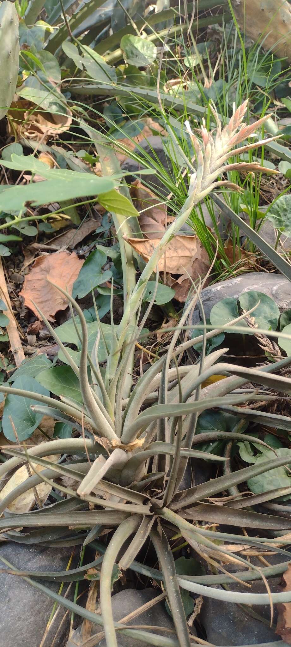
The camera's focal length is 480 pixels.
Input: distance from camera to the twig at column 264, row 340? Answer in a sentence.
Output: The camera is 43.3 centimeters from the twig at column 264, row 340.
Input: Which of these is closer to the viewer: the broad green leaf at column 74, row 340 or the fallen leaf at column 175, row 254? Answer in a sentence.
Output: That's the broad green leaf.
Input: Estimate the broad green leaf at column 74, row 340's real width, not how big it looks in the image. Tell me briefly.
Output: 5.3 centimeters wide.
